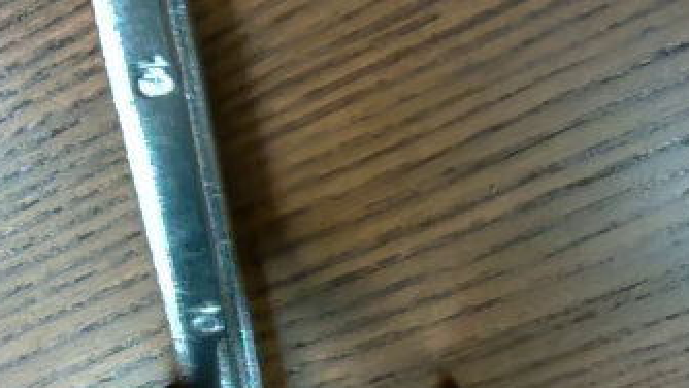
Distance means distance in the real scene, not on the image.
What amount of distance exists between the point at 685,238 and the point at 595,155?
1.8cm

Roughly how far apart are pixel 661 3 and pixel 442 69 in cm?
2.5

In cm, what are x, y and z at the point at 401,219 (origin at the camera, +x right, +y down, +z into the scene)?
(0.7, 0.3, 8.5)

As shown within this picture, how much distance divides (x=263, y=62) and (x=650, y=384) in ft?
0.232

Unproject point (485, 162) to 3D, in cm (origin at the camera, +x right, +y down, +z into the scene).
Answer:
(1.7, -0.4, 8.3)

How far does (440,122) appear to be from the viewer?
0.263ft

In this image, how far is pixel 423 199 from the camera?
0.084m

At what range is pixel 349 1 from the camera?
2.91 inches

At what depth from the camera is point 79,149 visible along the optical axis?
80mm

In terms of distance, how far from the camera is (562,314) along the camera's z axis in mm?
92

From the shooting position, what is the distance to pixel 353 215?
0.085m

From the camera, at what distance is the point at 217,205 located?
7.9 cm

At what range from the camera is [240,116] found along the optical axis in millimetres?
79

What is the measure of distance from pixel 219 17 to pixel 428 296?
4.5 cm

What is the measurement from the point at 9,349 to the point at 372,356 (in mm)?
51

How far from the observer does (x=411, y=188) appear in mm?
84

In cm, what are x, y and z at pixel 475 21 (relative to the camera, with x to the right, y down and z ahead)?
(1.5, -1.9, 7.6)
